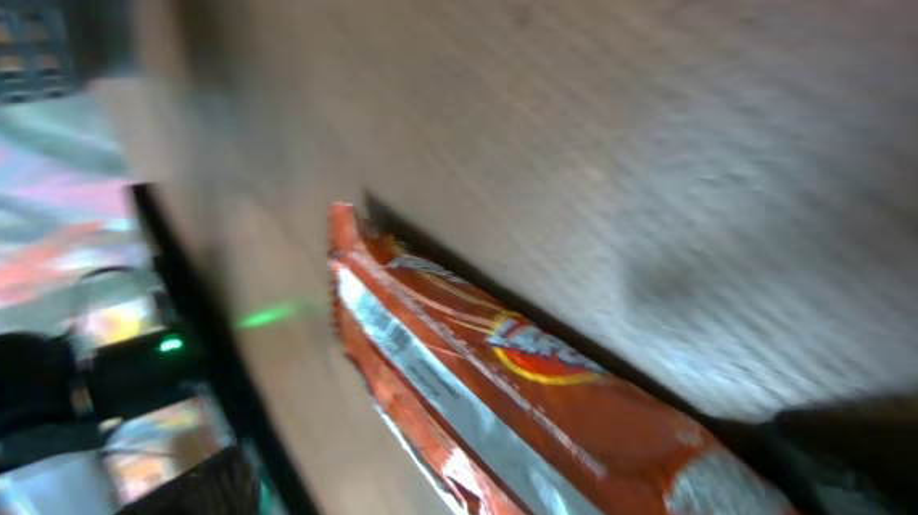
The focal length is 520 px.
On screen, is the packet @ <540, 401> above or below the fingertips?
above

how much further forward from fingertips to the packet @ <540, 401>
0.020 meters

